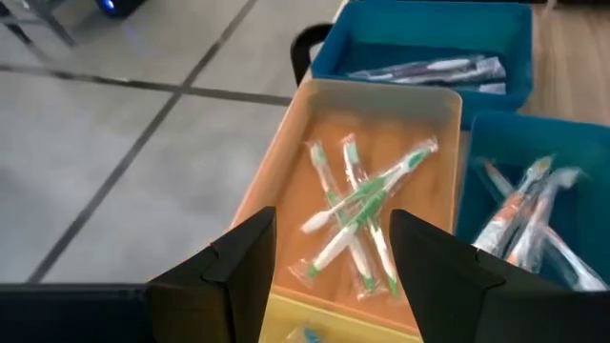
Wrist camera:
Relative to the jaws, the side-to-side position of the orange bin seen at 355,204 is 4 centimeters to the right.
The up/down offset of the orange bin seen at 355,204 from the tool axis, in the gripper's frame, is 9 centimeters down.
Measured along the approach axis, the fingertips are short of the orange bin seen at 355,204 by 20 centimeters.
